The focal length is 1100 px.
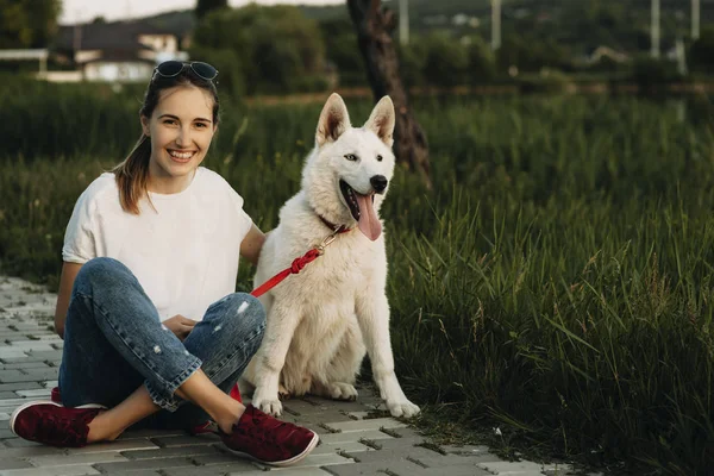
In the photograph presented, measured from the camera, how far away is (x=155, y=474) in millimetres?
4094

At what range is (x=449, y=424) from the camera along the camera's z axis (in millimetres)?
4820

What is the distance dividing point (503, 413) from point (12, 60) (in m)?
77.4

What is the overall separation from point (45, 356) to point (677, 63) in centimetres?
4913

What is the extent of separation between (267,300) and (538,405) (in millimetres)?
1370

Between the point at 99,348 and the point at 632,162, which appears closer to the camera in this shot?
the point at 99,348

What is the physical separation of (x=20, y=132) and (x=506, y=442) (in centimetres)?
1161

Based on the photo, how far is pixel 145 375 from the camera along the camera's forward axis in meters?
4.14

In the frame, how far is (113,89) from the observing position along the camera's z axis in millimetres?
23625

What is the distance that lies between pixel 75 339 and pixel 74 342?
2 cm

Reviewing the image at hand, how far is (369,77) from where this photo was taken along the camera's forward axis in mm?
12141

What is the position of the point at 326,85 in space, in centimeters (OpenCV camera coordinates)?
(-167, -844, 6081)

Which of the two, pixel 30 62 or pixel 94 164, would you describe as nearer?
pixel 94 164

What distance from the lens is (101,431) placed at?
4371 mm

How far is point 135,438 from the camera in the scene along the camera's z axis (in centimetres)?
459

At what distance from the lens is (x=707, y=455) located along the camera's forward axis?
3924mm

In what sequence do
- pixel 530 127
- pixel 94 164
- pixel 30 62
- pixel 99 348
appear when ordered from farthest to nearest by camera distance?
pixel 30 62
pixel 530 127
pixel 94 164
pixel 99 348

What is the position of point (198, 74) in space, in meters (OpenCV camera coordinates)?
(-0.66, -0.68, 4.58)

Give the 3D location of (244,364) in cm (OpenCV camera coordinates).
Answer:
(-45, 51, 445)

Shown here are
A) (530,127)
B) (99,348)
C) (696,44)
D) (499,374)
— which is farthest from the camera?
(696,44)

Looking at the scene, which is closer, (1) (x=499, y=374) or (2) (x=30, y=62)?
(1) (x=499, y=374)

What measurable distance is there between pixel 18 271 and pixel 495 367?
17.2ft

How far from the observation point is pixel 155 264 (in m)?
4.55
